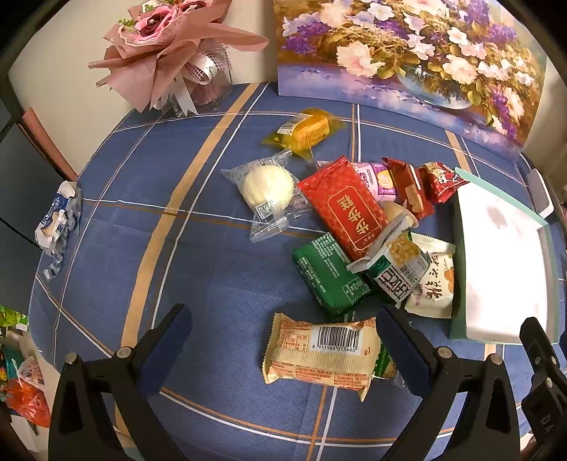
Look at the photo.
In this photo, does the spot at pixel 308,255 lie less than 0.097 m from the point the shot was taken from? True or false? false
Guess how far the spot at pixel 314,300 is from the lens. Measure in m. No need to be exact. Looks like 0.20 m.
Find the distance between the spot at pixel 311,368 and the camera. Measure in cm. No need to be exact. Depth: 14 cm.
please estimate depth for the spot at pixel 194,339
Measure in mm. That's 194 mm.
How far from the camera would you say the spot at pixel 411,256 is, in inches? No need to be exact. Approximately 6 in.
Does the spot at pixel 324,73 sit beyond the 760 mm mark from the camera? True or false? false
